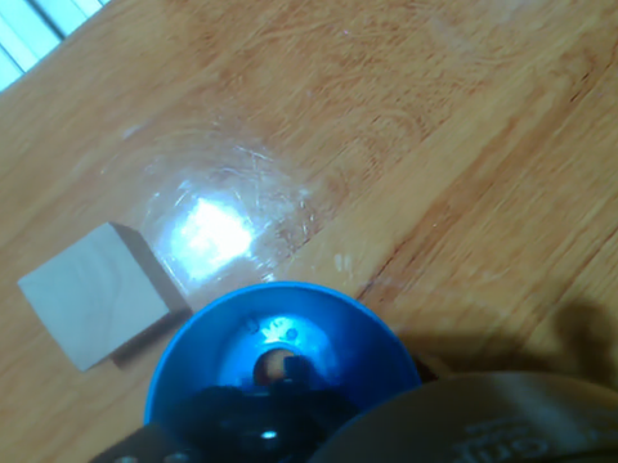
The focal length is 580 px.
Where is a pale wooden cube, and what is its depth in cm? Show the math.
Pixel: (102, 293)
Edges: (69, 246), (131, 339)
Span in the image = √((131 - 69)² + (339 - 246)²) = 112 px
Actual span ≈ 4.8 cm
Distance = focal length · actual span / span in the image = 580 · 4.8 / 112 = 24.9 cm
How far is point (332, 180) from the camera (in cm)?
30.3
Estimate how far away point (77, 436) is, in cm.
29.6
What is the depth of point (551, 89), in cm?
30.4
